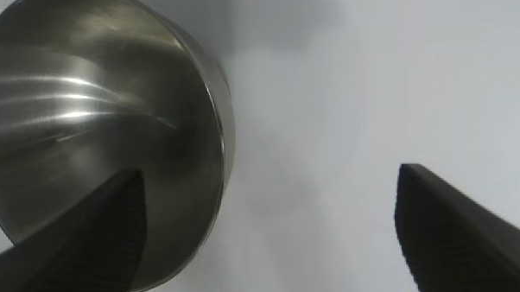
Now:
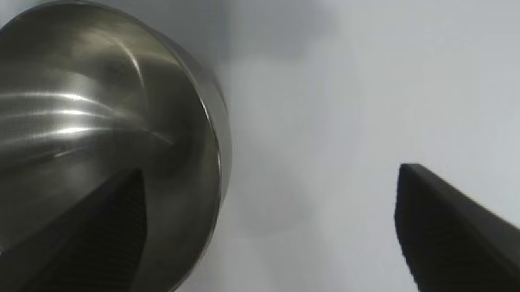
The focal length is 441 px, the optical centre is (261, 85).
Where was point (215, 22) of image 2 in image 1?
[219, 7]
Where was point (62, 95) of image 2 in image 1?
[65, 79]
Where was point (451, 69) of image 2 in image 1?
[458, 55]
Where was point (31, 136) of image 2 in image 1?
[34, 120]
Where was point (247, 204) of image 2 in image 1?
[251, 189]
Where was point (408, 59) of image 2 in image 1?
[414, 44]
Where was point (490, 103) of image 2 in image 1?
[497, 89]
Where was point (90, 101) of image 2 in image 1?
[93, 85]
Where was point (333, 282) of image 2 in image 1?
[336, 267]
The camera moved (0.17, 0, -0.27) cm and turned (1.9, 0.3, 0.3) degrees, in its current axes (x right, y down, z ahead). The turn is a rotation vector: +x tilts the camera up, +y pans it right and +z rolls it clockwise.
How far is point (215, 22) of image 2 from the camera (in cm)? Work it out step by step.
In image 1: (219, 7)
Lens distortion: small
Without the rotation = (219, 7) rotated by (-1.9, -0.3, -0.3) degrees = (217, 22)
Disparity in x = 217 - 215 = 2 px, too small to triangulate
Depth by eye ~ 34.1 cm
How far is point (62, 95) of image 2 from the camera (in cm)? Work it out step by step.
In image 1: (65, 79)
Lens distortion: small
Without the rotation = (65, 79) rotated by (-1.9, -0.3, -0.3) degrees = (62, 95)
Disparity in x = 62 - 62 = 0 px, too small to triangulate
Depth by eye ~ 34.7 cm
